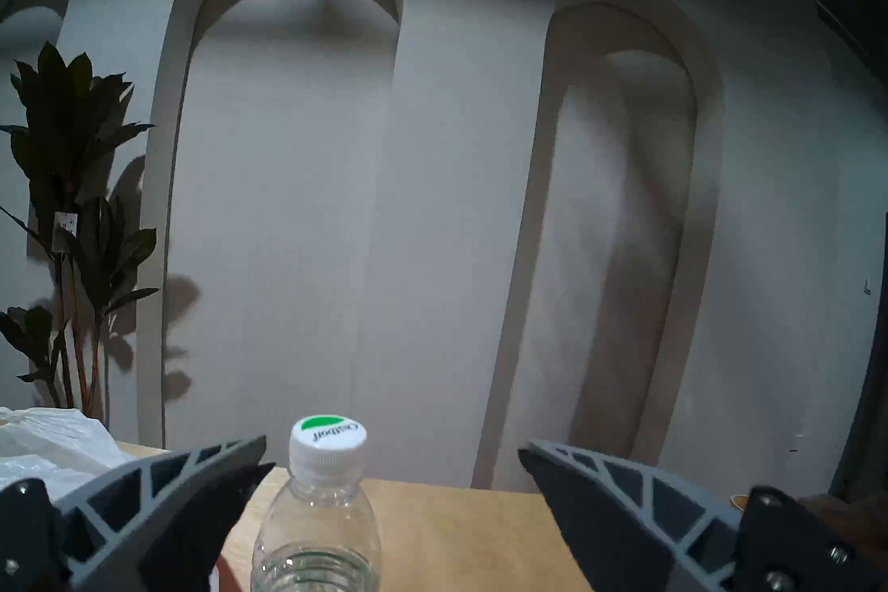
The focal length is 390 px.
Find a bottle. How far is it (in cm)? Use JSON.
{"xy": [317, 544], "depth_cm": 15.7}
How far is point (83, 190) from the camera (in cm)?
116.4
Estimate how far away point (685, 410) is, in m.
1.497
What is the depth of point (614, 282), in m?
1.599
